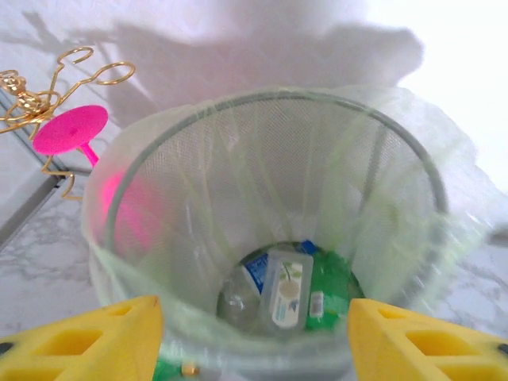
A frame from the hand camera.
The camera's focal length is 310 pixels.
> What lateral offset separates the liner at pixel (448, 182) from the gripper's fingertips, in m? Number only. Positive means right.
0.134
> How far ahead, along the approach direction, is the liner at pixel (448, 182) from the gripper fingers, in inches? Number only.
5.1
